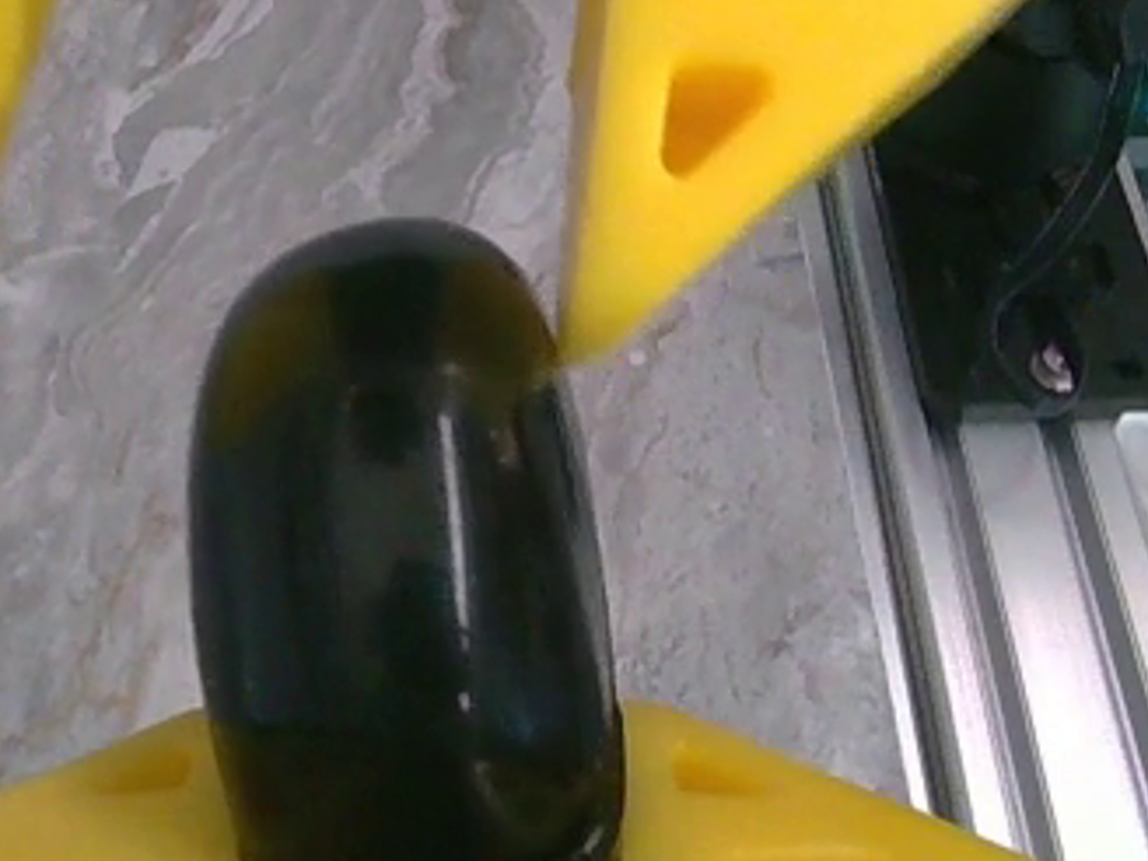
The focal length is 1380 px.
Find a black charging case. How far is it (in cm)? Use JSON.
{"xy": [400, 554], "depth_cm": 6.0}
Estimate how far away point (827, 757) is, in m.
0.328
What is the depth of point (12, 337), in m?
0.424
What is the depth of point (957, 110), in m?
0.391
